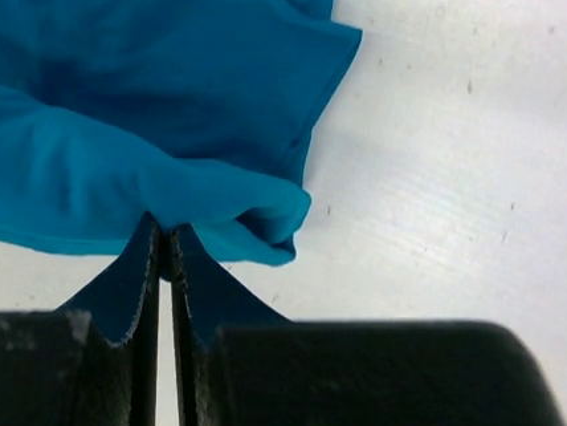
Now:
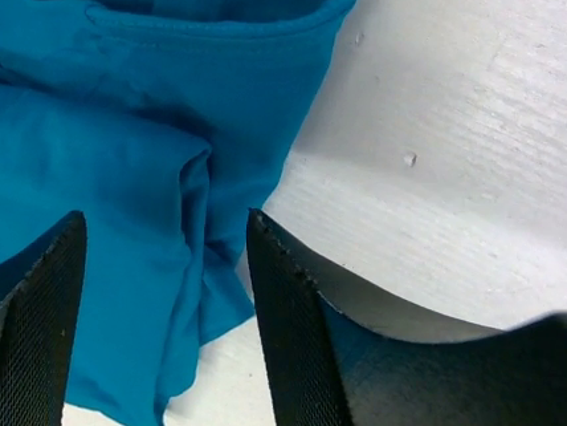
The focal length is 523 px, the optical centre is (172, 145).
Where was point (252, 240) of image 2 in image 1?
on the gripper
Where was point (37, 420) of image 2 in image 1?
on the gripper
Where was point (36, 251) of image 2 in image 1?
on the gripper
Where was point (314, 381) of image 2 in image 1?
on the gripper
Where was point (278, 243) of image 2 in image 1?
on the gripper
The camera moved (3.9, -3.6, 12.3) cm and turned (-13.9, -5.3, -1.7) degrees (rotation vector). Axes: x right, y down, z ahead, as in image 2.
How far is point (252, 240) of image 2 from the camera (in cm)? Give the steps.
In image 1: it moves with the camera, so can't triangulate
Depth ≈ 14.1 cm
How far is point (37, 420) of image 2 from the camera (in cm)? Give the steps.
In image 1: it moves with the camera, so can't triangulate
Depth ≈ 9.1 cm
